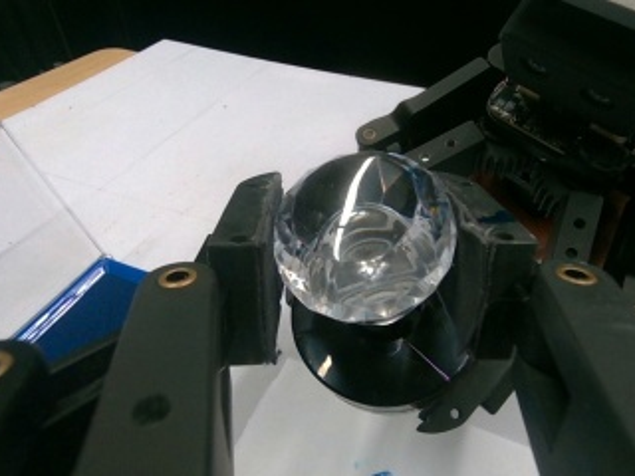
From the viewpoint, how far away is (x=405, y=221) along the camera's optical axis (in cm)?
8.4

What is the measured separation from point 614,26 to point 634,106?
20 millimetres

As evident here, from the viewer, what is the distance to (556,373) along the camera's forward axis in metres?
0.07

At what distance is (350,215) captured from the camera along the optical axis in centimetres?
8.5

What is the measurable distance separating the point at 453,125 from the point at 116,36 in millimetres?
1327

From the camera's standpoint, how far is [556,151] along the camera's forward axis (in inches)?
5.34

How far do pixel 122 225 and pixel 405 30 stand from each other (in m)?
0.64

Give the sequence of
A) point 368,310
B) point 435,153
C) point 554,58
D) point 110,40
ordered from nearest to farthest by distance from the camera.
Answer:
point 368,310, point 554,58, point 435,153, point 110,40

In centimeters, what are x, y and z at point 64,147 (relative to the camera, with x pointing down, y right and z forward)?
(-7.5, -21.0, 36.3)

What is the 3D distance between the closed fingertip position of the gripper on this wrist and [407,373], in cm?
4.5

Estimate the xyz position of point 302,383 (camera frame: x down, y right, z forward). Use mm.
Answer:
(70, -7, 208)

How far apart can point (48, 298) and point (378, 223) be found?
232mm

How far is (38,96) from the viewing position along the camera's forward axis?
459 millimetres

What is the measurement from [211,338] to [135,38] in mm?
1381

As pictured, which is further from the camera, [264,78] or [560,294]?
[264,78]

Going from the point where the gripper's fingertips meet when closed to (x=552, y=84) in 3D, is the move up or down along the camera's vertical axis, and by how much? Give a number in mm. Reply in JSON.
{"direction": "up", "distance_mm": 41}

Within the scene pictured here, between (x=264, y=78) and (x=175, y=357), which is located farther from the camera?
(x=264, y=78)

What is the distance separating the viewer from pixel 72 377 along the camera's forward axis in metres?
0.07

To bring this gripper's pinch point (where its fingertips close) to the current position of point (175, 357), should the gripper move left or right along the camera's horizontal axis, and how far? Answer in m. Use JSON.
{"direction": "left", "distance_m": 0.027}

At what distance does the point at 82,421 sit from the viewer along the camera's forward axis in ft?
0.21

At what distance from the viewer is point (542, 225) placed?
6.20 inches

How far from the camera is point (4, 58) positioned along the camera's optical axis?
6.161 ft

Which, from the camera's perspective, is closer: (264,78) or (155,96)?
(155,96)

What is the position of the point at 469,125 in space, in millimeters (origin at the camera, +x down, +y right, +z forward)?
(-41, 55, 154)

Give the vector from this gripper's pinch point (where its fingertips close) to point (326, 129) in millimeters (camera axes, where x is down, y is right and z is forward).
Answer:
(-95, 0, 288)

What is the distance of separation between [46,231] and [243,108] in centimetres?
21.1

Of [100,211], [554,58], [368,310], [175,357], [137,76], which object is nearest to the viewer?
[175,357]
